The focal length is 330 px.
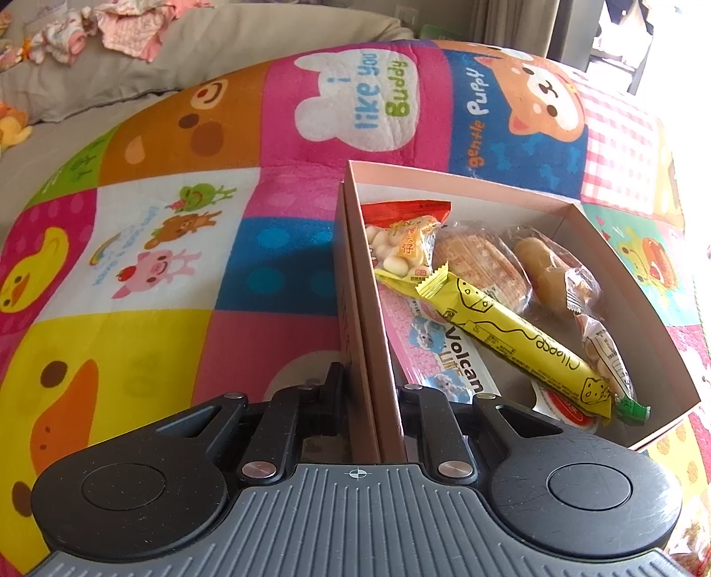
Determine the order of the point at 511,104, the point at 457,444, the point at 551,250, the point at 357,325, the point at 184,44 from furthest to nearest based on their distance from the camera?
the point at 184,44, the point at 511,104, the point at 551,250, the point at 357,325, the point at 457,444

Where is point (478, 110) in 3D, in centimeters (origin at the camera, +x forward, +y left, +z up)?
(31.2, -12.7, 19.9)

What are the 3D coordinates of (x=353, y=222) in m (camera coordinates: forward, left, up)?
(0.154, 0.004, 0.033)

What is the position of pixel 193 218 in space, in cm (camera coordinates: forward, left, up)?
(25.8, 14.5, 6.4)

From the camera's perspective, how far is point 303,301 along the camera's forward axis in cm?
19.8

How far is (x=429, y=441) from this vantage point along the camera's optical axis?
7.1 cm

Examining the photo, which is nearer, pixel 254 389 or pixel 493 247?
pixel 254 389

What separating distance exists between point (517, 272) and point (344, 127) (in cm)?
22.3

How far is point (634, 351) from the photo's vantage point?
160 millimetres

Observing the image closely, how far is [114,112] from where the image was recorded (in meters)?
0.644

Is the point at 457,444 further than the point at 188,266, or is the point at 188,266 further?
the point at 188,266

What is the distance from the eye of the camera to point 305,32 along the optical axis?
67.8 cm

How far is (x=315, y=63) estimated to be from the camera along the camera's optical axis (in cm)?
29.5

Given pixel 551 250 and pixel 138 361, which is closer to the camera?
pixel 138 361

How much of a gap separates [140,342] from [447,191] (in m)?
0.210

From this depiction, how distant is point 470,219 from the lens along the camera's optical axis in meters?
0.218

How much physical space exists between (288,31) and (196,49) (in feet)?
0.856

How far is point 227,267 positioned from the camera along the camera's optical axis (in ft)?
0.690

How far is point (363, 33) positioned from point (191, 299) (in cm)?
86.4

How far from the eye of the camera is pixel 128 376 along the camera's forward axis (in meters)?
0.146

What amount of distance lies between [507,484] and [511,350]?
114mm

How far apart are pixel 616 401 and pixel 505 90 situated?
1.121ft

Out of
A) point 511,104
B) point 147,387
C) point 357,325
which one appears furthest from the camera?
point 511,104
